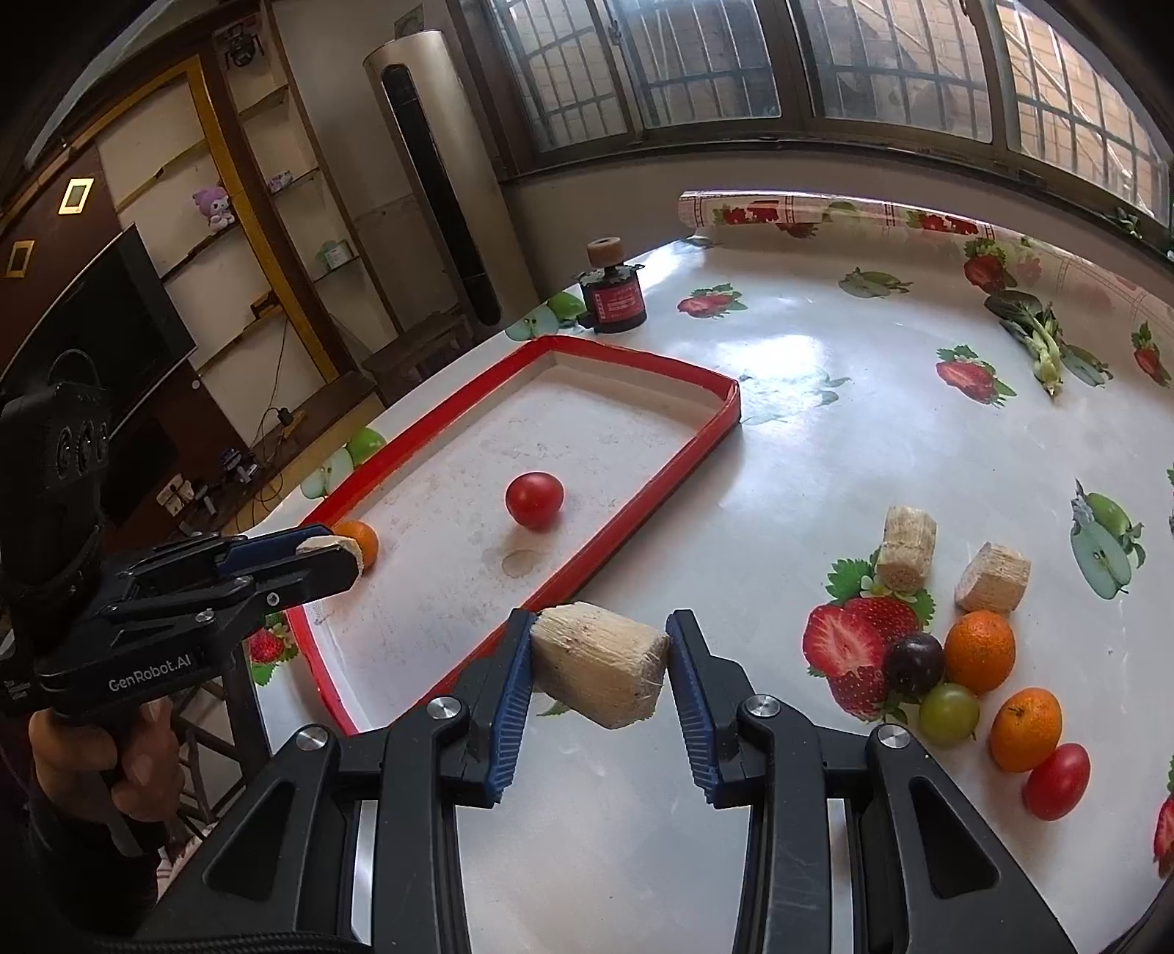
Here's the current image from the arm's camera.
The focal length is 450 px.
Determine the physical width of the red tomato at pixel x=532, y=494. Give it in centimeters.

3.2

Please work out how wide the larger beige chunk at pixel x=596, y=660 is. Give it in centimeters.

3.4

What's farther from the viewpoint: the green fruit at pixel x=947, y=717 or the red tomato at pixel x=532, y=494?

red tomato

